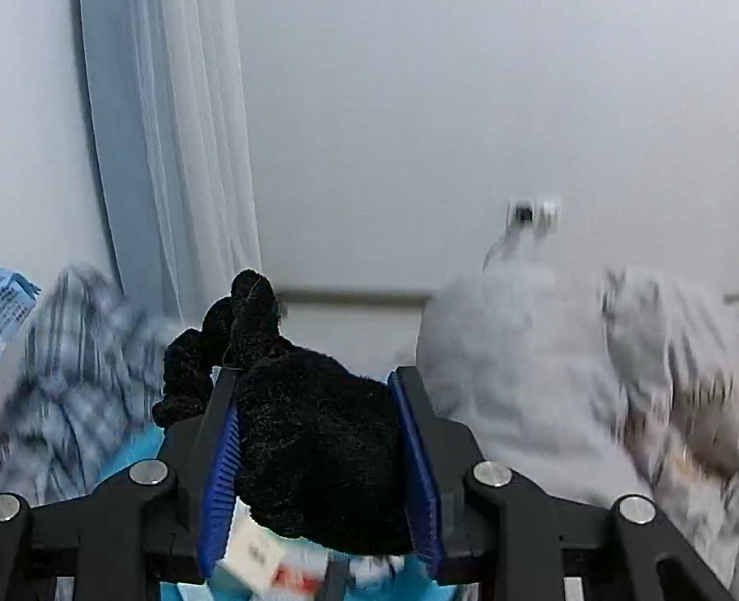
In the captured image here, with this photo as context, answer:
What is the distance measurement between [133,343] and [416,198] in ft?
3.354

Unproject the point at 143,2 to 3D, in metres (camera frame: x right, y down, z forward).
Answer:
(-0.394, -0.528, 0.702)

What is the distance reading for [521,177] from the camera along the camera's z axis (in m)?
1.417

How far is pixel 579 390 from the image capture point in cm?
49.0

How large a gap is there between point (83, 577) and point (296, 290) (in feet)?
5.431

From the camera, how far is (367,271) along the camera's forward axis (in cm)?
162.8

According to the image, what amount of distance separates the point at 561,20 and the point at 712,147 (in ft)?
2.178

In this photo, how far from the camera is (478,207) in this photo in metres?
1.478

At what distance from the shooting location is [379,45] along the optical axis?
4.095 feet

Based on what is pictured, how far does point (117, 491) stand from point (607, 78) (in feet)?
5.015

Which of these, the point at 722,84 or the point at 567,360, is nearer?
the point at 567,360

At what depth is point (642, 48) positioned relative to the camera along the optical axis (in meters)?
1.165

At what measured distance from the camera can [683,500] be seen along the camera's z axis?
1.309ft

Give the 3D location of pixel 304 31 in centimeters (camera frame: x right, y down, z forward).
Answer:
(-16.9, -74.8, 124.0)

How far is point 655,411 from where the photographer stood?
1.532 feet

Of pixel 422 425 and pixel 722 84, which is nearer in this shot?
pixel 422 425

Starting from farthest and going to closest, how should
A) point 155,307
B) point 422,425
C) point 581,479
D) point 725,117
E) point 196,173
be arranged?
point 725,117, point 155,307, point 196,173, point 581,479, point 422,425

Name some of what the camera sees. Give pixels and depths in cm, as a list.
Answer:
- grey duvet (721, 424): 44.9 cm
- black fuzzy scrunchie (308, 440): 10.3 cm
- plaid shirt (74, 359): 55.9 cm
